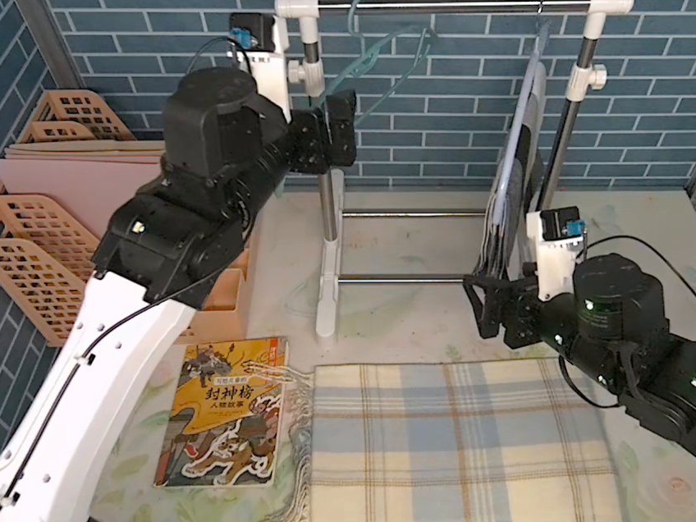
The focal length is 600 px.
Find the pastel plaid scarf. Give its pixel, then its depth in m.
(380, 448), 0.882 m
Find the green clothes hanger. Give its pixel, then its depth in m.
(341, 84), 0.783 m
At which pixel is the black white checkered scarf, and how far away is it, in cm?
(519, 153), 76.8 cm
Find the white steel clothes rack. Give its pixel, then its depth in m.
(331, 275), 1.055 m
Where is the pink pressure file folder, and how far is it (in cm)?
(100, 185), 87.8 cm
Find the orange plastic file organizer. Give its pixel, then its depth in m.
(26, 263), 0.835 m
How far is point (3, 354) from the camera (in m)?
0.892
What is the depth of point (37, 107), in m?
0.972
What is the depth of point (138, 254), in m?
0.425
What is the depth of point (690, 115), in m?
1.138
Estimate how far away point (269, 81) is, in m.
0.526
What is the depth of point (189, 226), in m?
0.430
